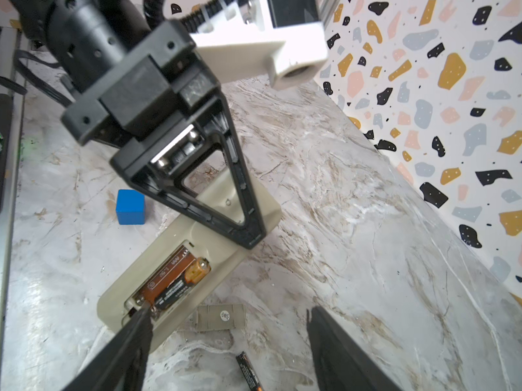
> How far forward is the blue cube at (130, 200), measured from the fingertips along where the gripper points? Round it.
17 centimeters along the approach axis.
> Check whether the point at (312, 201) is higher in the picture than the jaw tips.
Yes.
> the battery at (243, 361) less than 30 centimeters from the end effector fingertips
Yes.
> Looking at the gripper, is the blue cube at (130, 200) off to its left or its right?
Left.
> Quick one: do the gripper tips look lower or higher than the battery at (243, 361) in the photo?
The gripper tips are higher in the photo.
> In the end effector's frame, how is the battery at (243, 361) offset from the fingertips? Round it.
In the tool frame, the offset from the fingertips to the battery at (243, 361) is 1 centimeter to the right, 16 centimeters down and 7 centimeters forward.
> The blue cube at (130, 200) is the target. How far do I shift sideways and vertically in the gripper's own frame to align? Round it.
Move the gripper 12 centimeters to the left and 4 centimeters down.
